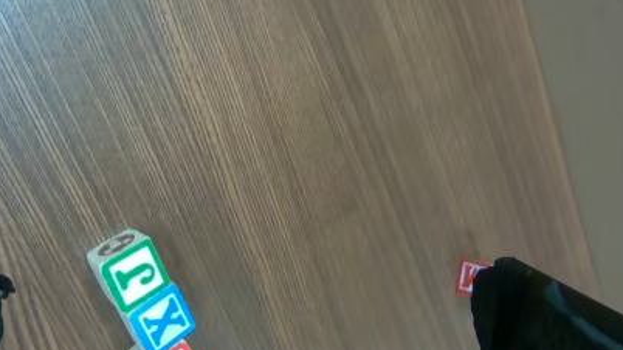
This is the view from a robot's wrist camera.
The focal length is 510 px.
If I wanted my jaws lined up with the green-faced cube located at (x=126, y=262), how far would I slide sideways?
It's 6.1 cm to the left.
Given the gripper's current pointing direction, how far ahead of the fingertips is the green-faced cube located at (x=126, y=262)?
Around 12.5 cm forward.
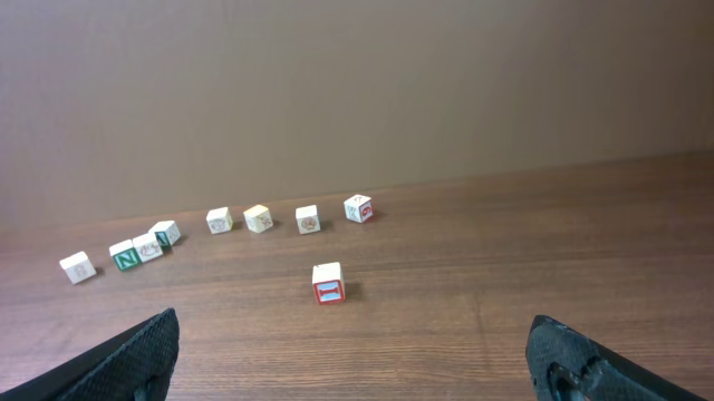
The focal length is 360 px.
If I wanted my jaws lined up with the red-faced cube located at (x=328, y=282), how far would I slide sideways?
It's 2.7 cm to the left.
Given the gripper's current pointing direction, how far ahead of the fingertips is the red-faced cube located at (x=328, y=282)?
Around 23.0 cm forward.
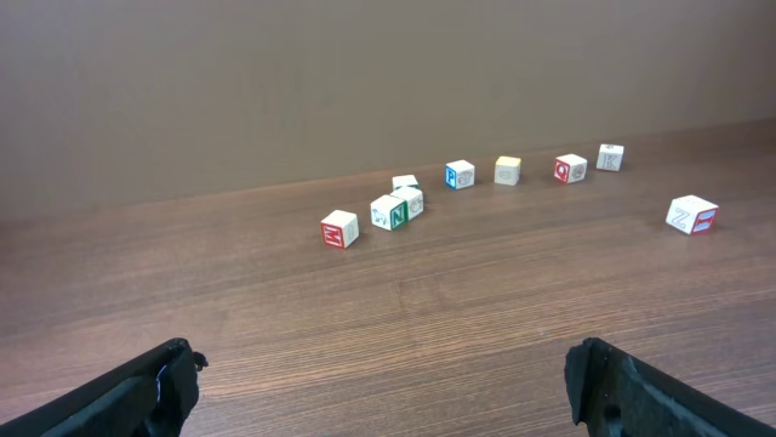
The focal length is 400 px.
If I wanted my jaws lined up with the green-faced cube located at (x=389, y=206), how far would I slide sideways?
It's 0.1 cm to the right.
Given the gripper's current pointing direction, how far ahead of the fingertips is the green-faced cube located at (x=389, y=206)?
Around 35.1 cm forward.
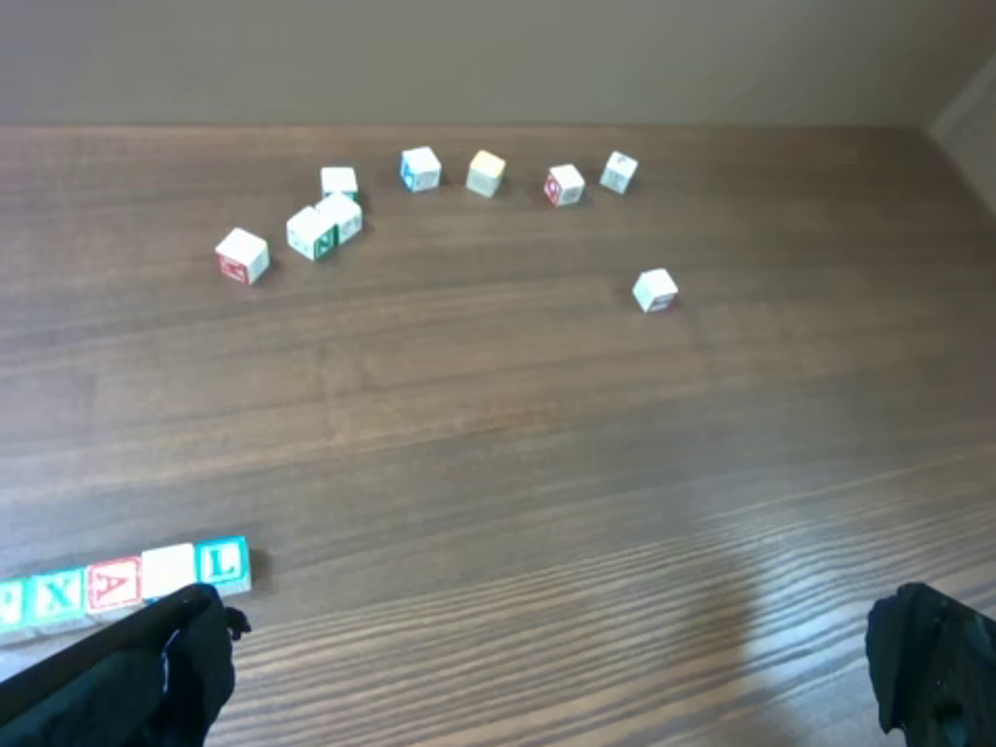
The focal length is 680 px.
If I wanted my jaws lined up with the green-faced cube located at (x=222, y=553), how far would I slide sideways?
It's 22.3 cm to the left.
Given the gripper's current pointing direction, how far ahead of the fingertips is the green-faced cube located at (x=222, y=553)?
Around 27.7 cm forward.
